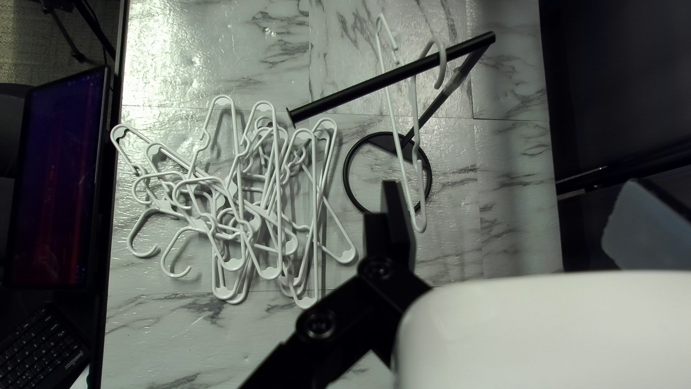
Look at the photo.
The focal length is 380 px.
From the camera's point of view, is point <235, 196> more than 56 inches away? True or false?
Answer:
False
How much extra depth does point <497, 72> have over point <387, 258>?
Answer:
25.2 inches
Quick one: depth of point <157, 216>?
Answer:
24.2 inches
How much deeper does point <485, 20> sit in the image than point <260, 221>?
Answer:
5.2 inches
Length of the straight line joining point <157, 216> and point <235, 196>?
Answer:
4.9 inches
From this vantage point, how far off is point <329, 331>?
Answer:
3.6 inches
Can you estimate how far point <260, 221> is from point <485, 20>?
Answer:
23.1 inches
